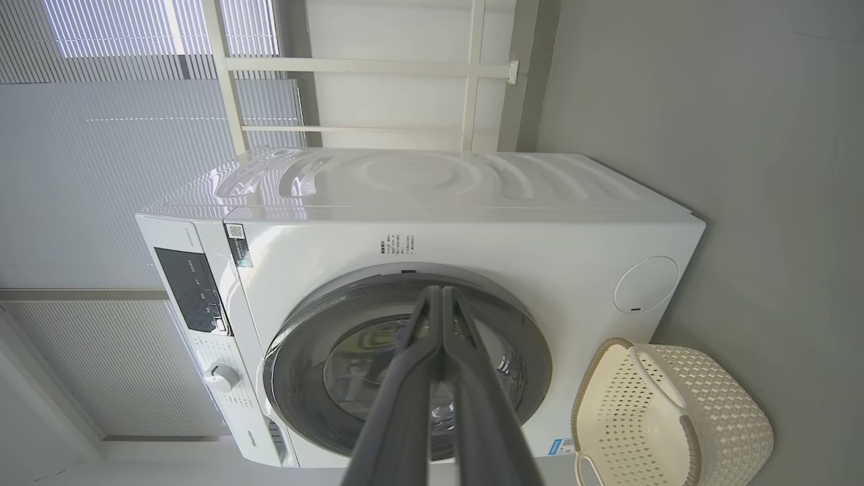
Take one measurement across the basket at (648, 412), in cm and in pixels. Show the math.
Actual size ~ 28.1 cm
Edges: (573, 412), (762, 412)
Size in the image = 762 - 573 = 189 px
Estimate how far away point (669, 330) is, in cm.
54.7
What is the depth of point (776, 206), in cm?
37.7
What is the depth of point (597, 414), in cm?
59.6
